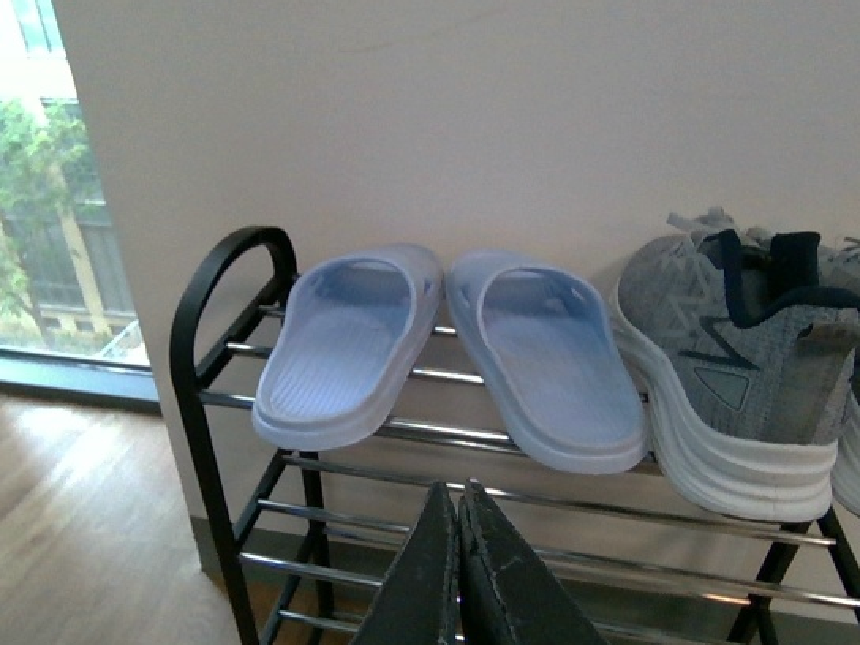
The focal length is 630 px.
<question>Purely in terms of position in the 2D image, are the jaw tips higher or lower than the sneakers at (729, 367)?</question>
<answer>Lower.</answer>
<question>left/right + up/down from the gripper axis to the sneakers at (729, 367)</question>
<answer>Right 14.6 centimeters and down 8.4 centimeters.</answer>
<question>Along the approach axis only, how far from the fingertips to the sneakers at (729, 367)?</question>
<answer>18.1 centimeters.</answer>
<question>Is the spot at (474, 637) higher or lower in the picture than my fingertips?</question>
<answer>Lower.</answer>
